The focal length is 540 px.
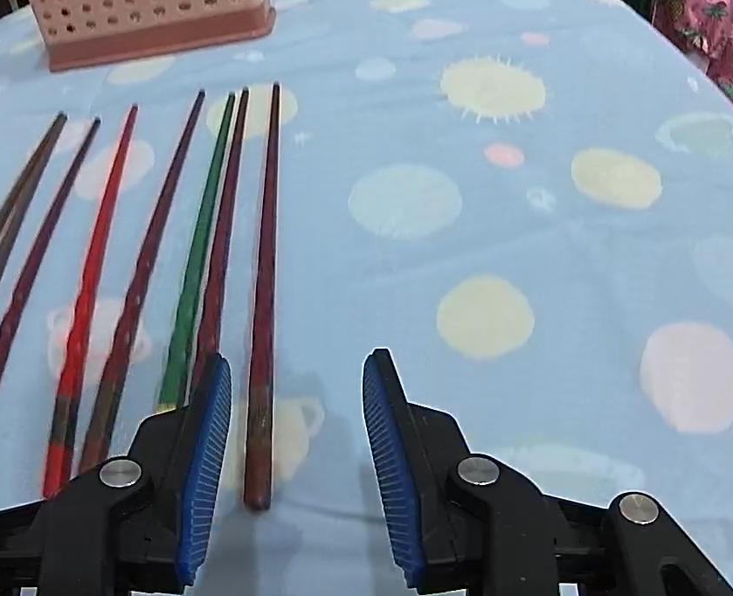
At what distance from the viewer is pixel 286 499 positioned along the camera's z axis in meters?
0.15

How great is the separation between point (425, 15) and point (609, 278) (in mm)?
258

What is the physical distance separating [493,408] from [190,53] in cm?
31.3

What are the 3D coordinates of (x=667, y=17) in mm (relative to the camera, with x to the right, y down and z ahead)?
(565, -475, 771)

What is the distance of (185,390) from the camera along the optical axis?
0.18 meters

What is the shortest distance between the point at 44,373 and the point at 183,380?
60 millimetres

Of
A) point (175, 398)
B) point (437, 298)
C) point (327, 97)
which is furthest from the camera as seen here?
point (327, 97)

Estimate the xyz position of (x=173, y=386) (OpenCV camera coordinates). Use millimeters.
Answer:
(-65, 31, 175)

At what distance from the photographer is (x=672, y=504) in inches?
5.60

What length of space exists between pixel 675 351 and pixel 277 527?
0.488 feet

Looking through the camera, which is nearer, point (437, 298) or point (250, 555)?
point (250, 555)

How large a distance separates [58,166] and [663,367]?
1.020 ft

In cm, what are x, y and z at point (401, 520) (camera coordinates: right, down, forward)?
(0.6, 3.5, 8.0)

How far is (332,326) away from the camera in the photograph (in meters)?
0.19

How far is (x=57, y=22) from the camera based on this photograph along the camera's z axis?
12.52 inches

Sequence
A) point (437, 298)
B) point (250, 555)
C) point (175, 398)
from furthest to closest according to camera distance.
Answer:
point (437, 298) > point (175, 398) > point (250, 555)

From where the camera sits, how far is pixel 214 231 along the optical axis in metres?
0.23

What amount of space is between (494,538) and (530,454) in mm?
97

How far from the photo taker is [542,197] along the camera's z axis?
0.752ft

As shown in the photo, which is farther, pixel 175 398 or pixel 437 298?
pixel 437 298

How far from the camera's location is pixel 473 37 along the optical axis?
330 millimetres

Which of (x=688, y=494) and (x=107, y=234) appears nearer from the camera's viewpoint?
(x=688, y=494)

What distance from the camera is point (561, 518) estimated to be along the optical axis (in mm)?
76
